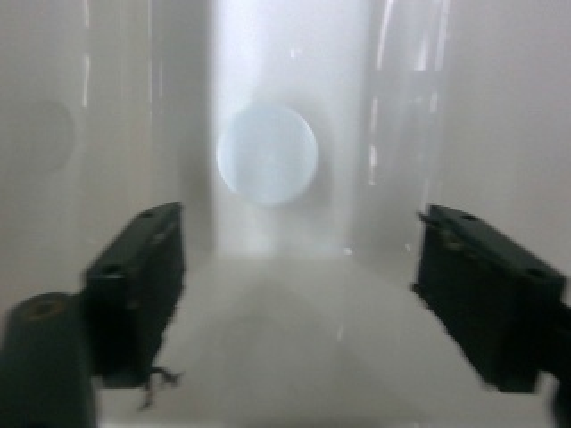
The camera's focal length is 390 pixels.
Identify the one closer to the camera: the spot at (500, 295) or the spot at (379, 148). The spot at (500, 295)
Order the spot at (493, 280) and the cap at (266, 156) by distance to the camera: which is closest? The spot at (493, 280)
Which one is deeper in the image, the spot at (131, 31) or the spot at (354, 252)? The spot at (354, 252)
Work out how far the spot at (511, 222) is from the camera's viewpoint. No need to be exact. 223 mm
